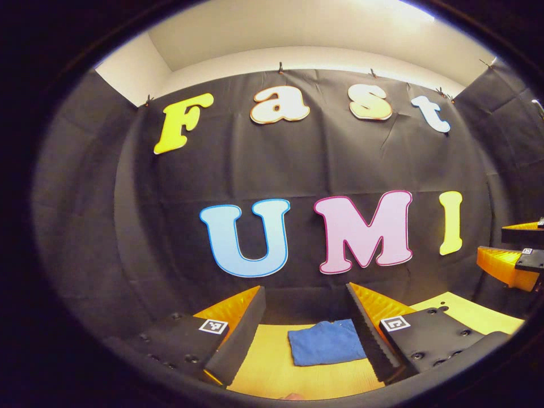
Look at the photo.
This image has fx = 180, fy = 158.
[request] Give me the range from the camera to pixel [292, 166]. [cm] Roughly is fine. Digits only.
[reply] 65
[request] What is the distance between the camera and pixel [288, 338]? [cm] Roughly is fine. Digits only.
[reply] 53
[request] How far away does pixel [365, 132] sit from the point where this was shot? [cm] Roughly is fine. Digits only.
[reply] 61
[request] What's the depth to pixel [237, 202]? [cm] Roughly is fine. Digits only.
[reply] 68
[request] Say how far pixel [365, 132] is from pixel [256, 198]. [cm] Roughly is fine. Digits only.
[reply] 53
